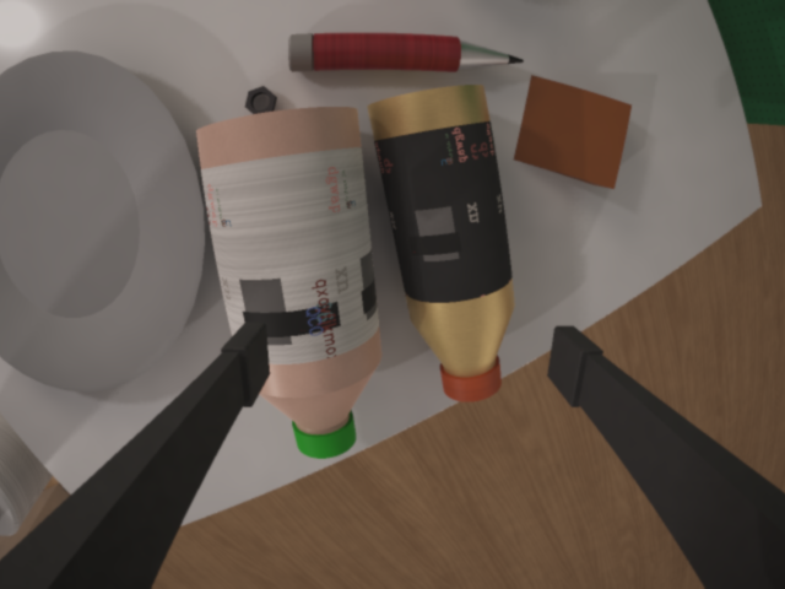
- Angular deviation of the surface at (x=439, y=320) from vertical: 52 degrees
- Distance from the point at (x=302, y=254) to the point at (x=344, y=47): 94 mm
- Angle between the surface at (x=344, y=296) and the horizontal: 35 degrees
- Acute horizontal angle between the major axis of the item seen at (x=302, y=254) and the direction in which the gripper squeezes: 84 degrees
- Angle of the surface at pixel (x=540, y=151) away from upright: 69 degrees
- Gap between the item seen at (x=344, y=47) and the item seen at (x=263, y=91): 13 mm
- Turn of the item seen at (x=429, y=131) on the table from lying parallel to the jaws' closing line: 78 degrees
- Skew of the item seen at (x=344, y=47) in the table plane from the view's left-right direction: 0 degrees
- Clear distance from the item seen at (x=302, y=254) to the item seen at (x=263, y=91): 5 mm
